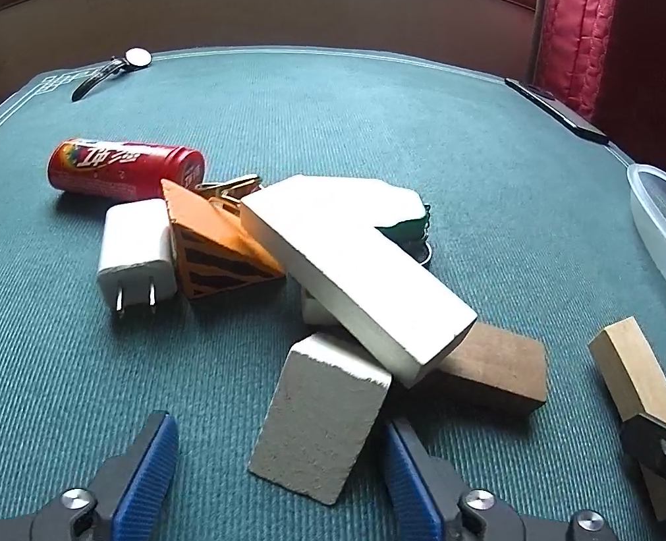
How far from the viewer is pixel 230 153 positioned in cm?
24.0

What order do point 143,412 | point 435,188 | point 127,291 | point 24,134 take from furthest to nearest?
point 24,134 → point 435,188 → point 127,291 → point 143,412

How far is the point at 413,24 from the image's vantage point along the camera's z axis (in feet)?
1.99

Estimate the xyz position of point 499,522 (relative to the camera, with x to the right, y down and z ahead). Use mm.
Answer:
(36, 50, 67)

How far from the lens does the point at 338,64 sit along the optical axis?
1.352 ft

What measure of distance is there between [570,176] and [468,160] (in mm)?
111

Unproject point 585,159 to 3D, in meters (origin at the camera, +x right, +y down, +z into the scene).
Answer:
(0.264, -0.120, 0.351)

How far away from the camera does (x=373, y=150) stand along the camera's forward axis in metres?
0.26

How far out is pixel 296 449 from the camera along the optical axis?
108 mm

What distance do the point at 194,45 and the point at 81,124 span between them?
0.40 meters

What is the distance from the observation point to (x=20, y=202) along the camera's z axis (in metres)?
0.19

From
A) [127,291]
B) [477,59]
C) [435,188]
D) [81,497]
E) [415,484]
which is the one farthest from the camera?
[477,59]

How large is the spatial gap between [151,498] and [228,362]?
0.199ft

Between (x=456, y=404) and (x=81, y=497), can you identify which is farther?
(x=456, y=404)

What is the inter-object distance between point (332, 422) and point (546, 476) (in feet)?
0.28

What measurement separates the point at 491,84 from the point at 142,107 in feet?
1.43

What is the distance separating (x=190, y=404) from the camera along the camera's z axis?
12.3 centimetres

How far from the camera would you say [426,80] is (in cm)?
41.8

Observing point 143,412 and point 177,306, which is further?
point 177,306

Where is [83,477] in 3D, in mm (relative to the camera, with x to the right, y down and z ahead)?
(-77, 64, 97)

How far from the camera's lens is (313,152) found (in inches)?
9.84
